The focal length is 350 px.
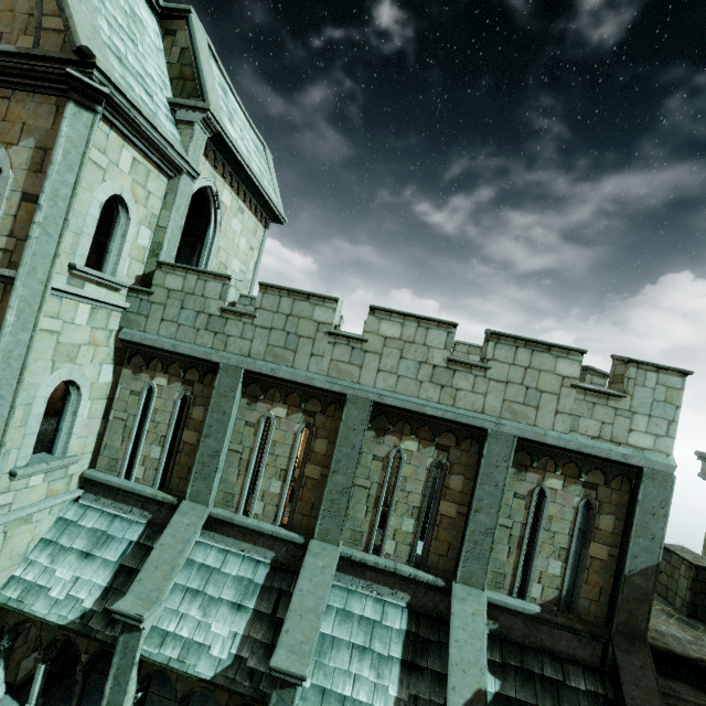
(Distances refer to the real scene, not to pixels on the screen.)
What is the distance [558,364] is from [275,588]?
7.94 m

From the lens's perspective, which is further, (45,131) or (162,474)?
(162,474)

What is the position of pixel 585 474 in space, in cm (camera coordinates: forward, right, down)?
(762, 502, 263)

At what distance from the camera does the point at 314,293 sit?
8422mm

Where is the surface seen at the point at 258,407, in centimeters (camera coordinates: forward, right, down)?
(863, -231, 134)

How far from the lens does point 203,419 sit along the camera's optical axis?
8.77 metres

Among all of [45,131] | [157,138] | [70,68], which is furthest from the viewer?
[157,138]

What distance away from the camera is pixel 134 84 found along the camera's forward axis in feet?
26.0

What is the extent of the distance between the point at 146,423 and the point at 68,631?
170 inches

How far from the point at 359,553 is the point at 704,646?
24.9ft

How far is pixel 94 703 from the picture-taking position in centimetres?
888

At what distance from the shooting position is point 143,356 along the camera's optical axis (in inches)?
355

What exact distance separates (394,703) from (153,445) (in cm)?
753

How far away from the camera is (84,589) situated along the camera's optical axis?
24.8 ft

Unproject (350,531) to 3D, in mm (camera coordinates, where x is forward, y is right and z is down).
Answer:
(8148, -64, 4112)

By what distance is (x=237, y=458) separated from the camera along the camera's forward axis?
8.59 metres

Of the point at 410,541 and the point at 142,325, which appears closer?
the point at 410,541

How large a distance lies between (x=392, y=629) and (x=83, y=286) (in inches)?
393

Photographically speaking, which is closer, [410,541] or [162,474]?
[410,541]

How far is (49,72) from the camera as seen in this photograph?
6.73 metres

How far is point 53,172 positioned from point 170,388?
4994mm

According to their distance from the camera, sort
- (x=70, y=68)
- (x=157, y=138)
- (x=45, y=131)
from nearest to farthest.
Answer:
(x=70, y=68)
(x=45, y=131)
(x=157, y=138)

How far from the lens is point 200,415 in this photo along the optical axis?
346 inches
